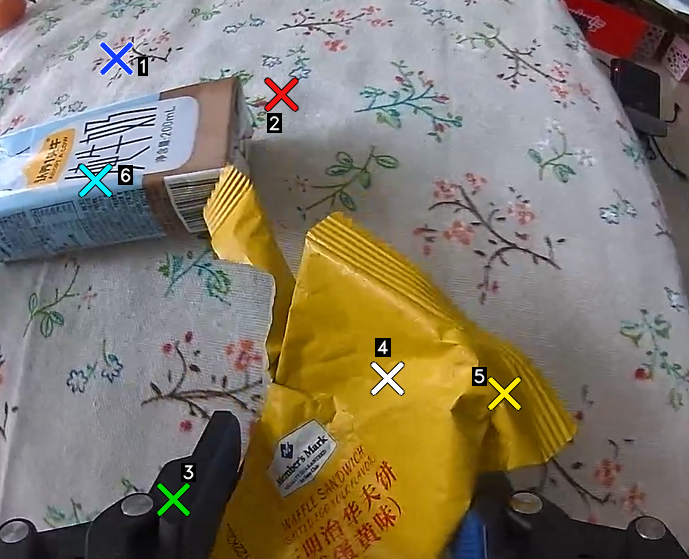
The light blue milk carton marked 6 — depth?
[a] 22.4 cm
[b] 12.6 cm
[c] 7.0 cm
[b] 12.6 cm

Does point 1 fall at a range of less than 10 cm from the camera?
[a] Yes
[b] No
[b] No

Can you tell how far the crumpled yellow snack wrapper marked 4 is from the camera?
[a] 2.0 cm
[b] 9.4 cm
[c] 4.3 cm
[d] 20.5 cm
[b] 9.4 cm

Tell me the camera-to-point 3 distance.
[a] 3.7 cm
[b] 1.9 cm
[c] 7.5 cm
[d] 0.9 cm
[c] 7.5 cm

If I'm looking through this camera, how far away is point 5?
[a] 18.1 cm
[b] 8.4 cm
[b] 8.4 cm

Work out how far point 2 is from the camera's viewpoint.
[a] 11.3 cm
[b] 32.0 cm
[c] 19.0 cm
[c] 19.0 cm

